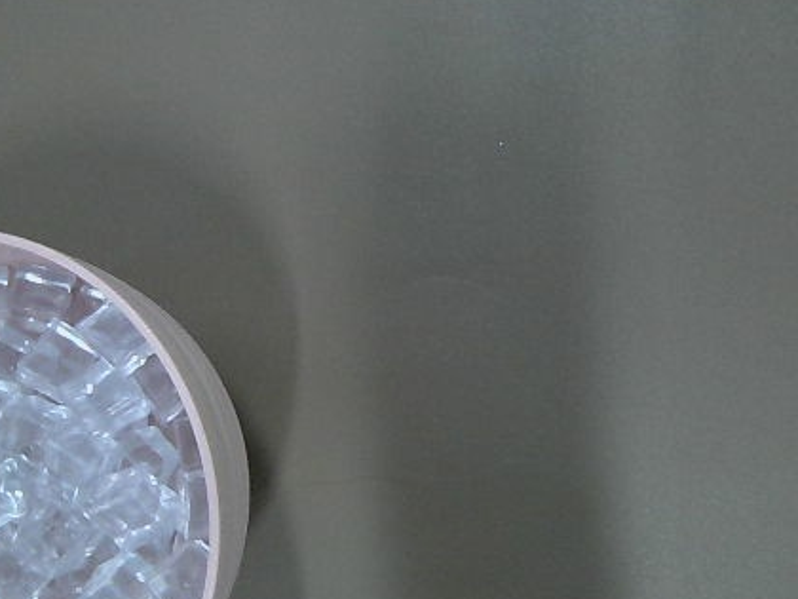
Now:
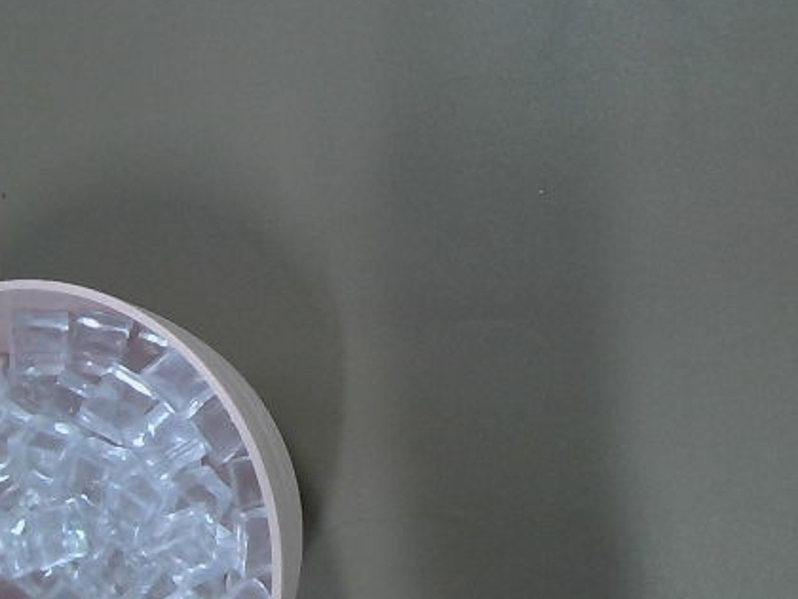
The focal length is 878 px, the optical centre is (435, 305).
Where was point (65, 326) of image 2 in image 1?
[5, 280]
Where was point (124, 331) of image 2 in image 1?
[66, 286]
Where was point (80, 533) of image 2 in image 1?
[19, 493]
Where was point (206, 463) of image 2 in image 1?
[152, 422]
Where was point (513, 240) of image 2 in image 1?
[472, 195]
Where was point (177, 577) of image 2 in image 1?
[119, 539]
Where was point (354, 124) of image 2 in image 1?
[309, 74]
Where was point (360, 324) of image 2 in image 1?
[314, 282]
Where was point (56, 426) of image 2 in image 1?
out of view
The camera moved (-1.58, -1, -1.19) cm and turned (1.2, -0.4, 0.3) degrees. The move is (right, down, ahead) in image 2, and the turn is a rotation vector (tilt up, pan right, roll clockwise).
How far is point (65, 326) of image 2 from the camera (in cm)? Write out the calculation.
Match in image 1: (5, 280)
Lens distortion: small
With the camera's turn undone = (5, 280) rotated by (-1.2, 0.4, -0.3) degrees = (13, 301)
Shift in x = 13 − 65 = -52 px
Pixels from centre = 13 − 435 = -422 px
Depth = (focal length × move right − pixels from centre × move ahead) / shift = (878 × (-1.58) − (-422) × (-1.19)) / (-52) = (-1387.24 − 502.18) / (-52) = -1889.42 / (-52) = 36.3 cm
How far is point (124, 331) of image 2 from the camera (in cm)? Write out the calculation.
Match in image 1: (66, 286)
Lens distortion: small
With the camera's turn undone = (66, 286) rotated by (-1.2, 0.4, -0.3) degrees = (73, 306)
Shift in x = 73 − 124 = -51 px
Pixels from centre = 73 − 435 = -362 px
Depth = (focal length × move right − pixels from centre × move ahead) / shift = (878 × (-1.58) − (-362) × (-1.19)) / (-51) = (-1387.24 − 430.78) / (-51) = -1818.02 / (-51) = 35.6 cm
